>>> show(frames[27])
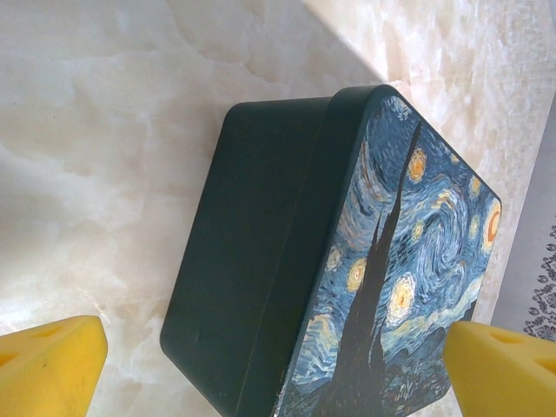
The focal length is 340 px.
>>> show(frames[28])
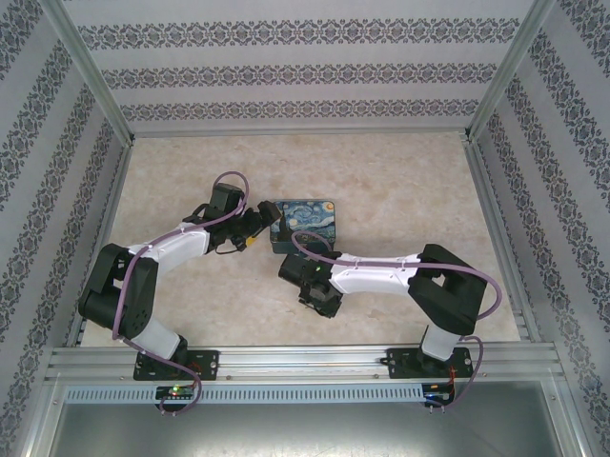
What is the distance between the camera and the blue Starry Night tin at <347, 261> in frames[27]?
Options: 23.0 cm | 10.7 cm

10.7 cm

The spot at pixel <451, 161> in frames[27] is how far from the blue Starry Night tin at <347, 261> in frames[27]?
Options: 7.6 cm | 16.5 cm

7.6 cm

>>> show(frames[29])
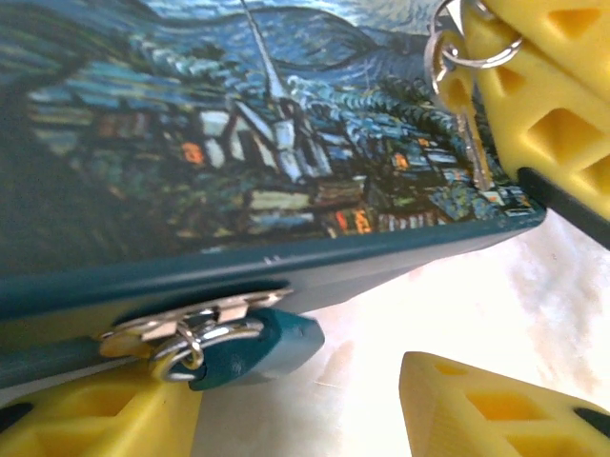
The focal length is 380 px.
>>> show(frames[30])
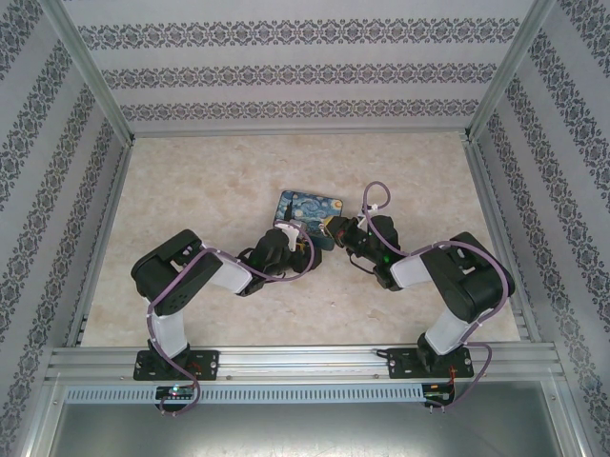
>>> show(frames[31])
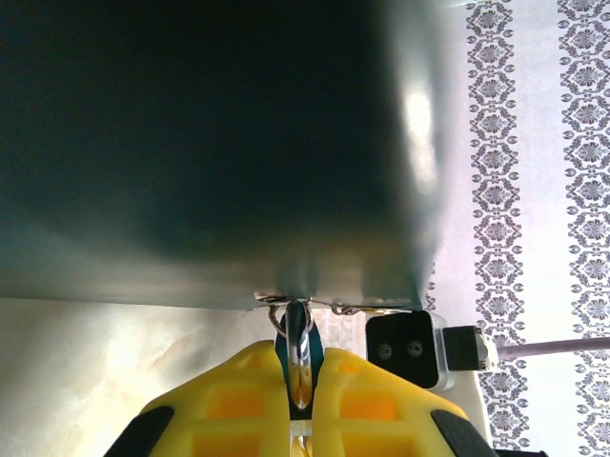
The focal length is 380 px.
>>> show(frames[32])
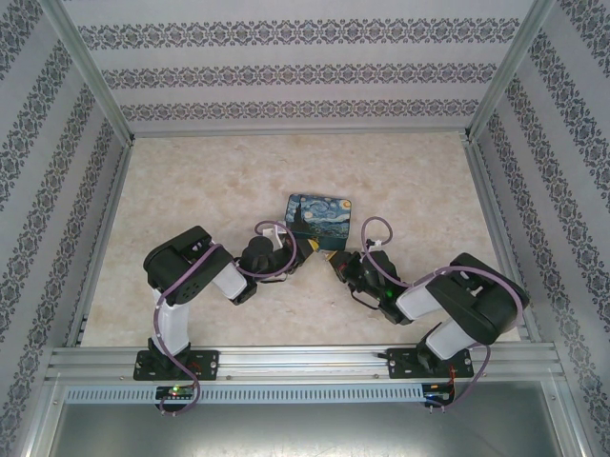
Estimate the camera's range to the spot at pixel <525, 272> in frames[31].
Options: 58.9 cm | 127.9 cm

58.9 cm

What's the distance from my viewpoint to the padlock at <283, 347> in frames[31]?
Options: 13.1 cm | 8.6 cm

8.6 cm

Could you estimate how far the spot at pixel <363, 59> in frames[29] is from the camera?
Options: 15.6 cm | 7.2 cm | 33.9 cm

7.2 cm

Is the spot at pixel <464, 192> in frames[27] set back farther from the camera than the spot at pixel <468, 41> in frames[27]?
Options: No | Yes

No

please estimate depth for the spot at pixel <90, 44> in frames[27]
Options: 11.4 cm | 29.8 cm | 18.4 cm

11.4 cm

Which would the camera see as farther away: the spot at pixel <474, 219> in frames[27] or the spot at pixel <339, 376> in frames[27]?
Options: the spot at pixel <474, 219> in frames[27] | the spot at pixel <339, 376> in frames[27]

the spot at pixel <474, 219> in frames[27]

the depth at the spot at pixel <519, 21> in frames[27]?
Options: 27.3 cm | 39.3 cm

39.3 cm

